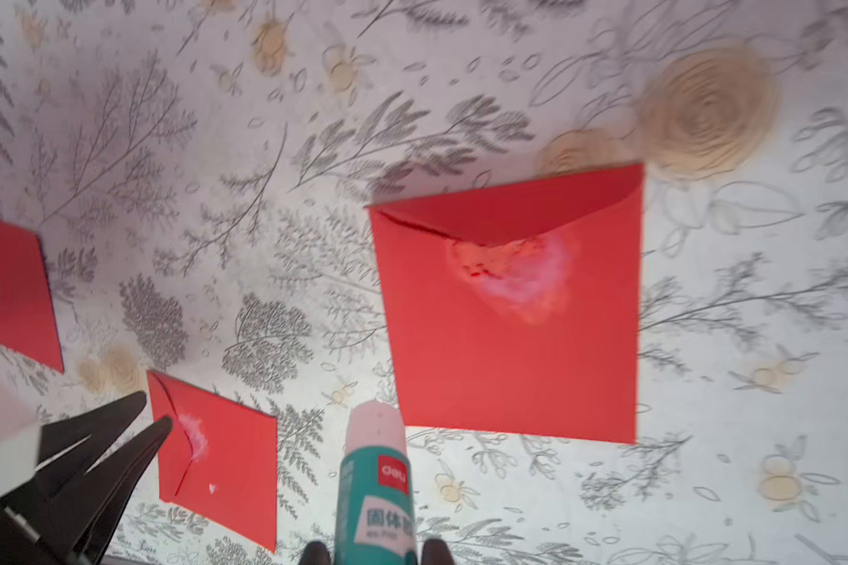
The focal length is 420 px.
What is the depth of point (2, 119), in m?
0.291
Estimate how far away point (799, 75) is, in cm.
13.9
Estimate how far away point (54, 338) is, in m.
0.347
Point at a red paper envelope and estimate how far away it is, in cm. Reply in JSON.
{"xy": [508, 265], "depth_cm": 19.1}
